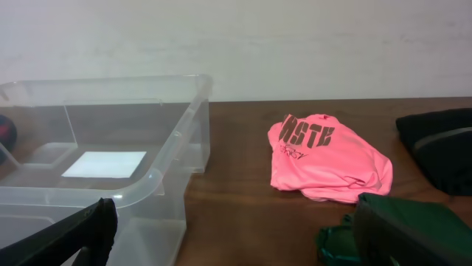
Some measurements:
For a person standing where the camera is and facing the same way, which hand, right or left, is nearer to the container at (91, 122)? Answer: Left.
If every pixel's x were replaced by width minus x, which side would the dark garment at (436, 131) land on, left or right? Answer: Left.
